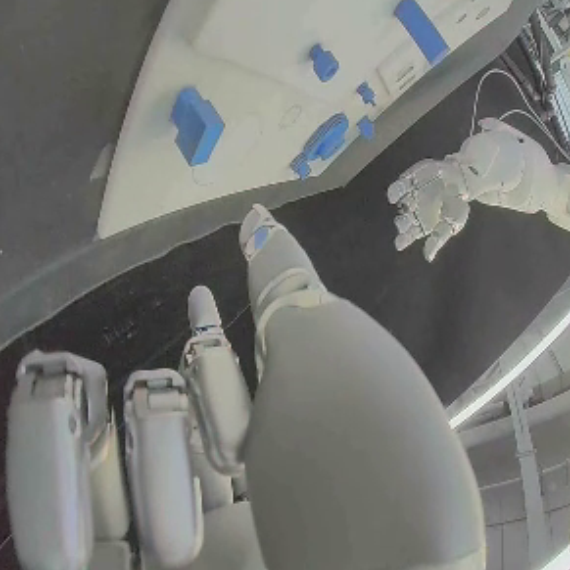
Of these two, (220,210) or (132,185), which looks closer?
(132,185)

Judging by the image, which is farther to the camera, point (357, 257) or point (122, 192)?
point (357, 257)

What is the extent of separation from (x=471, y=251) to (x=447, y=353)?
16.89 inches

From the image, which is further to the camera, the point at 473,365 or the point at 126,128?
the point at 473,365

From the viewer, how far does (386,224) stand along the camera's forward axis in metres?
1.101

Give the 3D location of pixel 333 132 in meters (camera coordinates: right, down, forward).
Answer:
(0.055, -0.139, 0.282)

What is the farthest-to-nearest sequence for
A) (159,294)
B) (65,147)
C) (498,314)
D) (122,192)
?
(498,314)
(159,294)
(122,192)
(65,147)

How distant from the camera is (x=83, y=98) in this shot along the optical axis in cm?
7.6

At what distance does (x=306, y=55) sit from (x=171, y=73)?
0.076m

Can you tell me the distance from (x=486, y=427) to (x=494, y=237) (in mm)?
2280

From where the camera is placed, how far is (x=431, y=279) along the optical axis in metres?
1.144

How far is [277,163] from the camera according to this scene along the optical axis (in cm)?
29.0

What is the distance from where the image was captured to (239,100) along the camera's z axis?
0.491 ft

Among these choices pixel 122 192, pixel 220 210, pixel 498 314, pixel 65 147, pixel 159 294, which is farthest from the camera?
pixel 498 314

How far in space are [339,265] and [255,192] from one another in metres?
0.861

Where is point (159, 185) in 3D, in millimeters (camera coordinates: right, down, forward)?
(-82, -55, 162)

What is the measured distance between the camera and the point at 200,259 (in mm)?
792

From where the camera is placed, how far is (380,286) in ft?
3.830

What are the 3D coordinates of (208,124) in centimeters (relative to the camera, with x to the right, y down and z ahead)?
(-3.3, -5.8, 10.9)

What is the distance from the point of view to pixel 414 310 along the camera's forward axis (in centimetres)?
117.6

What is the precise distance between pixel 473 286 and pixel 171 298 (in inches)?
51.95

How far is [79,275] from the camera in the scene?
0.162 meters

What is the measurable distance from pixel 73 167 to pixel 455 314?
1.430 meters
